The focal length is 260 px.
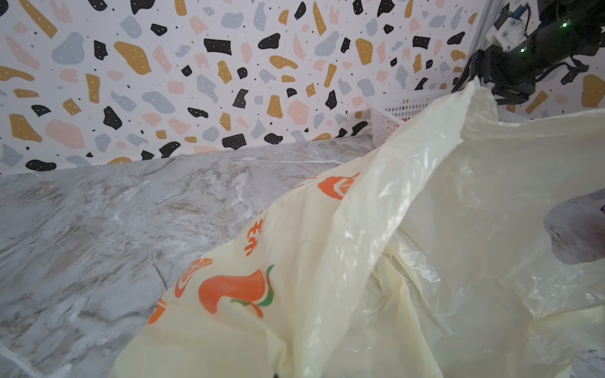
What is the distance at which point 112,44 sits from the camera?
1.645ft

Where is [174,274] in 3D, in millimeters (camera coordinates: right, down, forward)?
(-172, 109, 342)

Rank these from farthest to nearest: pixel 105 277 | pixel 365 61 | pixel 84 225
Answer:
pixel 365 61 > pixel 84 225 > pixel 105 277

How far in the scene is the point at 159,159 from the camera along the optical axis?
1.919 feet

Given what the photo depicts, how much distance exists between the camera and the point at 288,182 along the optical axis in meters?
0.528

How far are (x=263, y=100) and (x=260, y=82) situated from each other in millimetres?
39

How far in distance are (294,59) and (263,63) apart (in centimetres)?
7.2

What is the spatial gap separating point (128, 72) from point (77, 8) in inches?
4.03

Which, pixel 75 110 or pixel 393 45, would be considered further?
pixel 393 45

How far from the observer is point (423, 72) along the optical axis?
2.444 ft

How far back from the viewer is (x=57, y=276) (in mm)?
334

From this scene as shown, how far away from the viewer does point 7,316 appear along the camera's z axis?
0.289 metres

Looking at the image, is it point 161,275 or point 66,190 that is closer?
point 161,275

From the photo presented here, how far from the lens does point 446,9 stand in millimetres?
674

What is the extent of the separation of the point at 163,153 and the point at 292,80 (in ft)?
1.130

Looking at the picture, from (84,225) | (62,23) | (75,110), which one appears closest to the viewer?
(84,225)

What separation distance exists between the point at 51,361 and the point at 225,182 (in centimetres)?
33.7

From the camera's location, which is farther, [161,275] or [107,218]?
[107,218]

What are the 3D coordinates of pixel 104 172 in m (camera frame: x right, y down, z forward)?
(-0.403, -0.029, 0.535)

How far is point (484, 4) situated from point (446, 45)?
0.362ft

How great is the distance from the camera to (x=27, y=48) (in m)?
0.466

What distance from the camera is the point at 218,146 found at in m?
0.658

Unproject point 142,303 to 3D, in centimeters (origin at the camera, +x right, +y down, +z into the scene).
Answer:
(-19.5, 13.1, 30.7)
